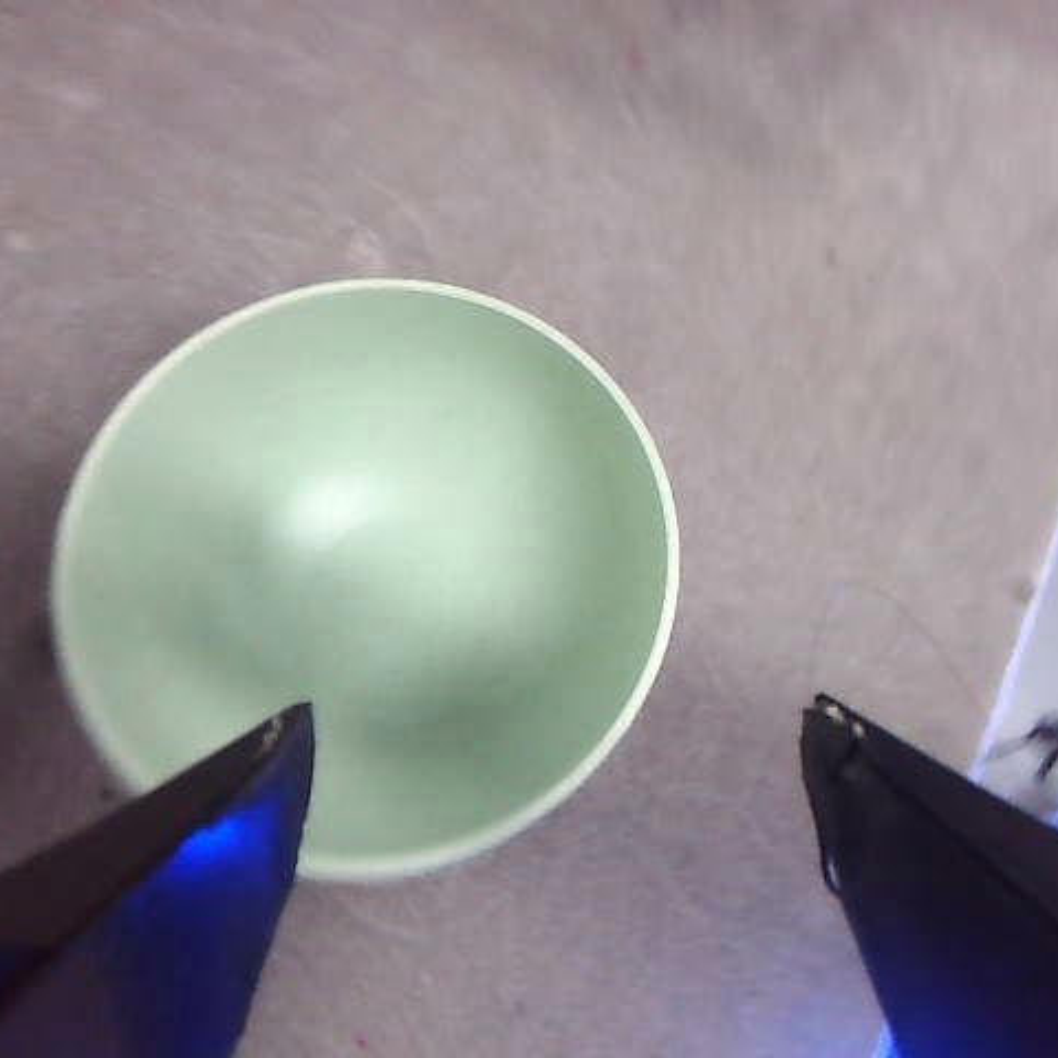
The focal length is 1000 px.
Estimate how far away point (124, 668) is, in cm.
25.1
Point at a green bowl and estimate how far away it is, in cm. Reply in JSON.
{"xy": [380, 505], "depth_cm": 34.3}
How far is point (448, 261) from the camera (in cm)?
41.1
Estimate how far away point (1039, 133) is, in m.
0.469
